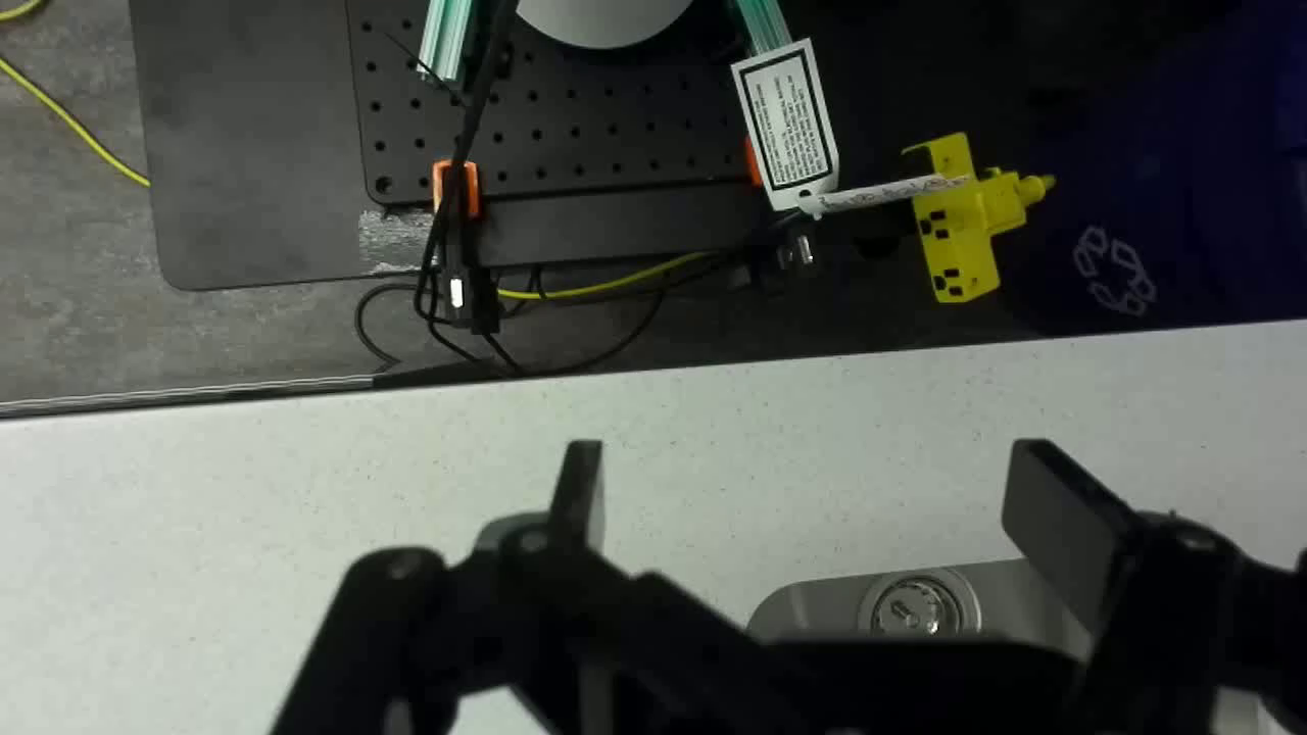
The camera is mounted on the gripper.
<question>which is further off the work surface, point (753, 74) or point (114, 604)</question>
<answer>point (753, 74)</answer>
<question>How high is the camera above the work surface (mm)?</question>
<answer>515 mm</answer>
